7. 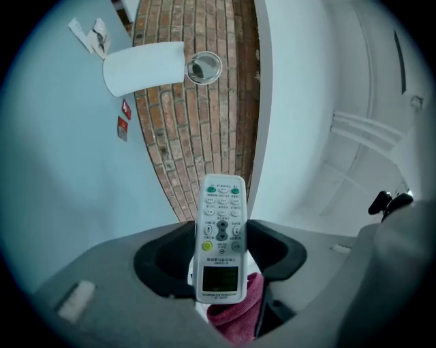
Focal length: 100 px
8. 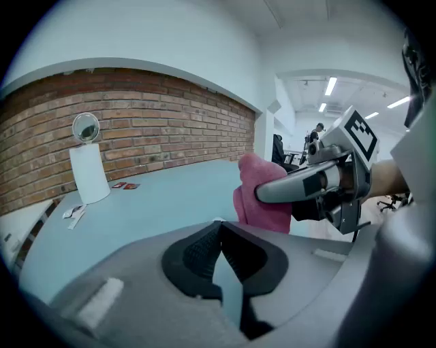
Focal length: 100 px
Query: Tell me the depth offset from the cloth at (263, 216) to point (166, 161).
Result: approx. 56.6cm
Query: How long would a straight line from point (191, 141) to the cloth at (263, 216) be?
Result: approx. 80.1cm
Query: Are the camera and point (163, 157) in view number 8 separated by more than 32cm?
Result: yes
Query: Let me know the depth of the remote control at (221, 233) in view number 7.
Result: approx. 8.1cm
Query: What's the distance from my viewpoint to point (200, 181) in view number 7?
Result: approx. 69.7cm
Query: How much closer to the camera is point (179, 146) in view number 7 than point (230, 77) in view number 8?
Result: 26.7cm
